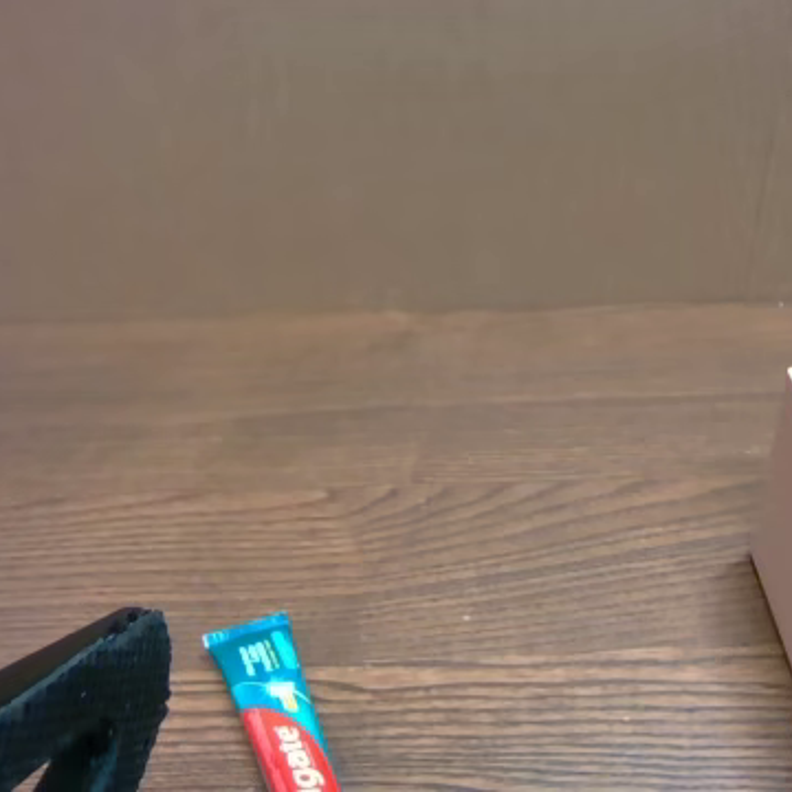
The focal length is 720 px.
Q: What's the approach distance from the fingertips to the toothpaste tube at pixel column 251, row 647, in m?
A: About 0.145 m, forward only.
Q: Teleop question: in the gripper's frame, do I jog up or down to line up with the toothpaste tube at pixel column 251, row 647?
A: Shift down.
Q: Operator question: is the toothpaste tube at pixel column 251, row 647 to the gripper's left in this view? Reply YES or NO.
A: YES.
